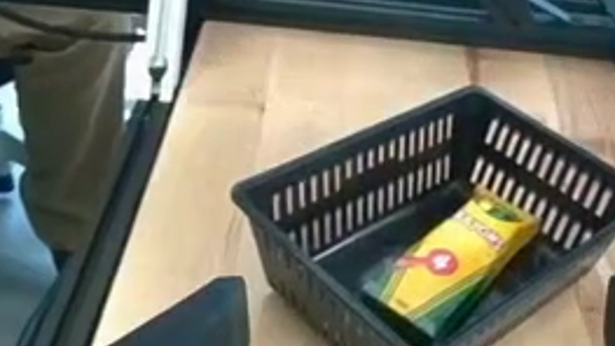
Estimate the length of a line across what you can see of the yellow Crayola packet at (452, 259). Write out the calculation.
Real span ~ 3.6 cm
Edge pixels: (428, 233), (483, 291)
Span in the image = sqrt((483 - 428)**2 + (291 - 233)**2) = 80 px
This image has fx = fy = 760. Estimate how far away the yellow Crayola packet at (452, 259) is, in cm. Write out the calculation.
Distance = focal length * real span / span in the image = 760 * 3.6 / 80 = 34.2 cm
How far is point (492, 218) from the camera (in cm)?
36.3
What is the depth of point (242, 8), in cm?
53.4
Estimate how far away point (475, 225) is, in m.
0.359
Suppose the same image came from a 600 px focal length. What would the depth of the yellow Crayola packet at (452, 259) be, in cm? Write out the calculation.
Distance = focal length * real span / span in the image = 600 * 3.6 / 80 = 27.0 cm
